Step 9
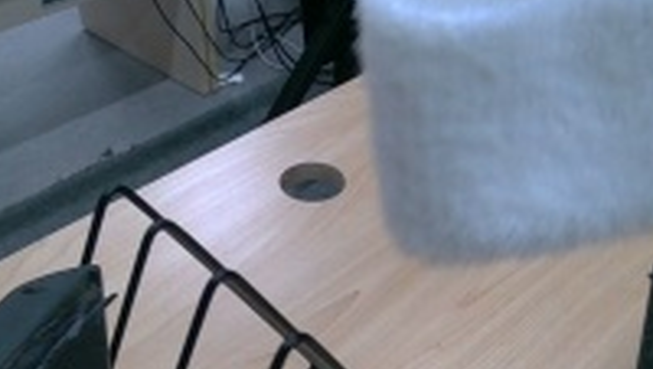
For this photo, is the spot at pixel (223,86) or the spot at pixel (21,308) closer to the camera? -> the spot at pixel (21,308)
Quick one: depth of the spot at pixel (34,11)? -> 4.6 feet
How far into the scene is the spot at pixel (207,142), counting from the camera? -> 5.4 feet
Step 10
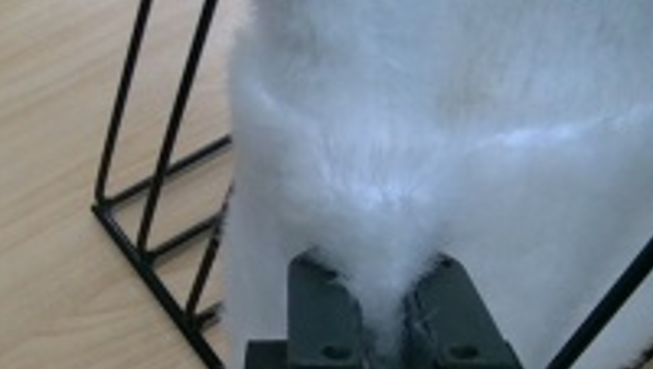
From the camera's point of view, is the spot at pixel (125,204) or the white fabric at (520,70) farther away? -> the spot at pixel (125,204)
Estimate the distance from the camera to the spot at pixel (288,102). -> 0.3 feet
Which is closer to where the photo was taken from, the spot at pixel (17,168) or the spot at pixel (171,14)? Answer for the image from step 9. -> the spot at pixel (17,168)
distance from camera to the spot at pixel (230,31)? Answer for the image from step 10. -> 1.1 feet
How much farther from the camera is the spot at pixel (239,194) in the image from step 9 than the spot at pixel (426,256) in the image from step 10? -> 1.4 feet
